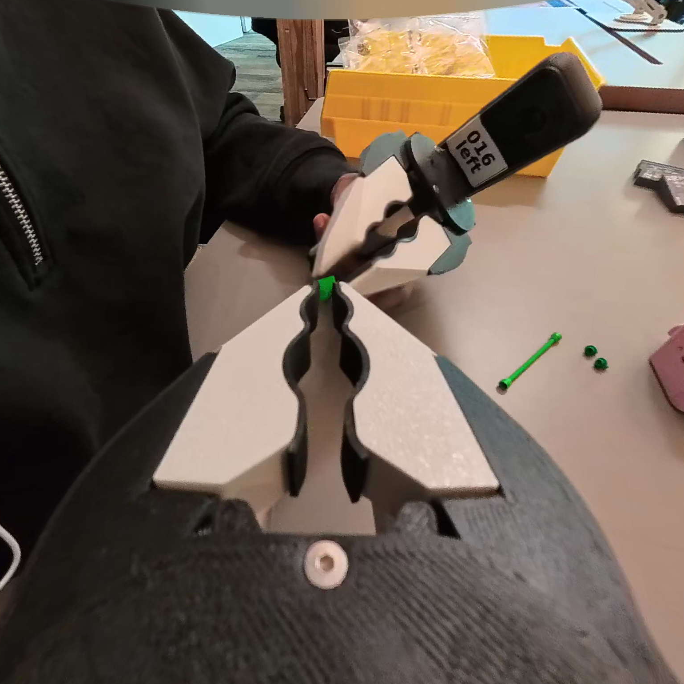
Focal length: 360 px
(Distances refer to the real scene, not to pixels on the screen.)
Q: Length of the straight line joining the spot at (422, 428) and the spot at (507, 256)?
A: 0.309 m
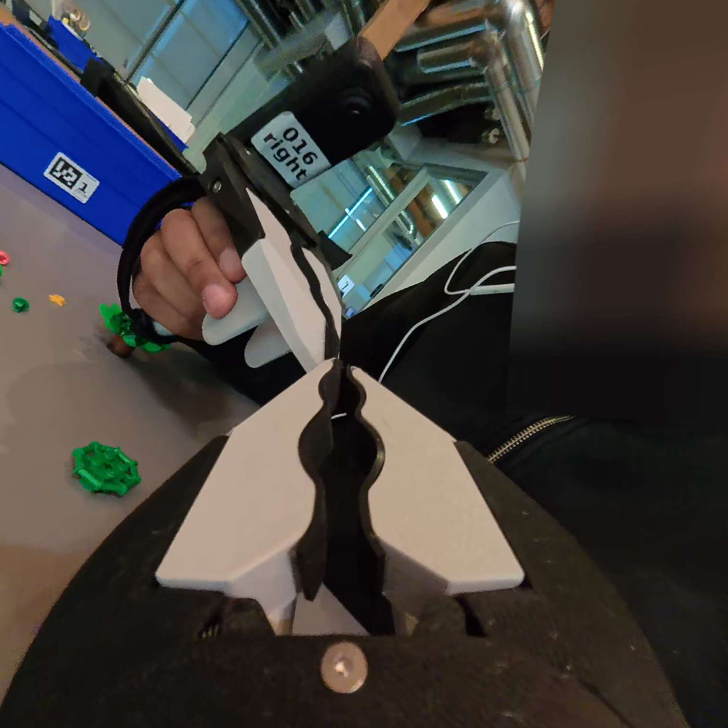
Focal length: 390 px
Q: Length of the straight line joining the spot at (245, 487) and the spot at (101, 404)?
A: 0.185 m
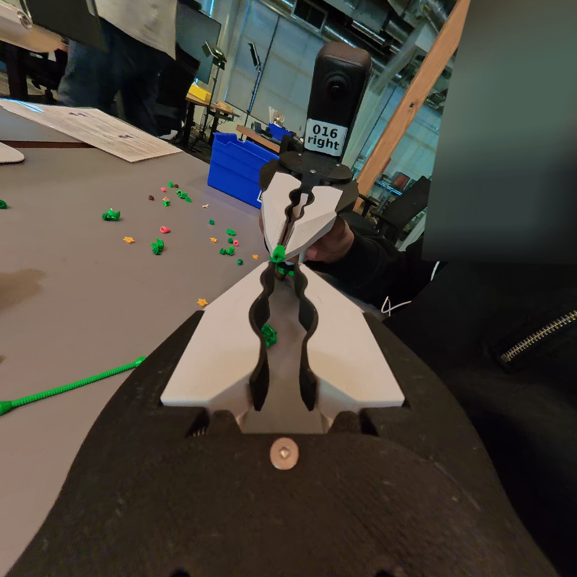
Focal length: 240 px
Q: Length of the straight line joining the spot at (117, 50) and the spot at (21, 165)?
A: 1.233 m
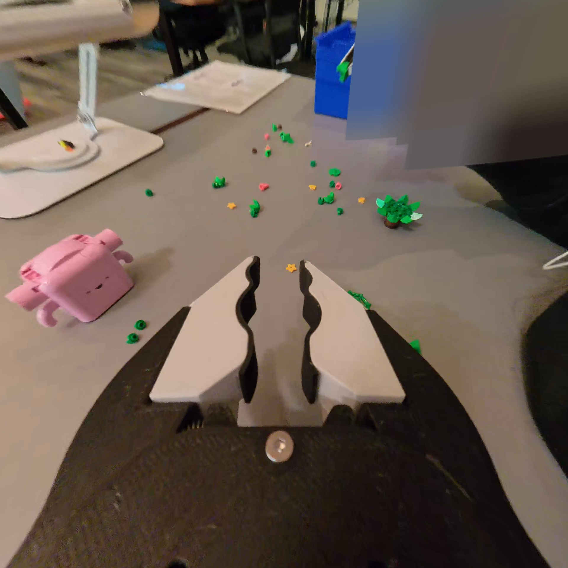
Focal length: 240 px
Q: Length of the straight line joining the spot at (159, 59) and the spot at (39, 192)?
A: 4.197 m
